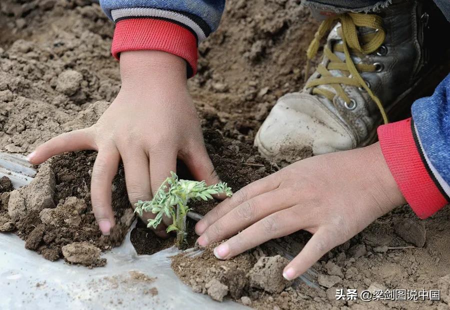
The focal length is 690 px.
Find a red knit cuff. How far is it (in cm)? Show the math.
Position in the image: (156, 39)
Edge pixels: (114, 31), (196, 48)
Span in the image = sqrt((196 - 114)^2 + (48 - 31)^2) = 84 px
Actual span ≈ 6.4 cm
Depth = focal length * actual span / span in the image = 690 * 6.4 / 84 = 52.6 cm
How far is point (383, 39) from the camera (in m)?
0.584
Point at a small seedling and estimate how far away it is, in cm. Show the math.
Position in the image: (178, 202)
Edge pixels: (140, 215), (225, 183)
Span in the image = sqrt((225 - 140)^2 + (215 - 183)^2) = 91 px
Actual span ≈ 5.9 cm
Depth = focal length * actual span / span in the image = 690 * 5.9 / 91 = 44.7 cm
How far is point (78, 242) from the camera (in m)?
0.469
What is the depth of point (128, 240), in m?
0.481
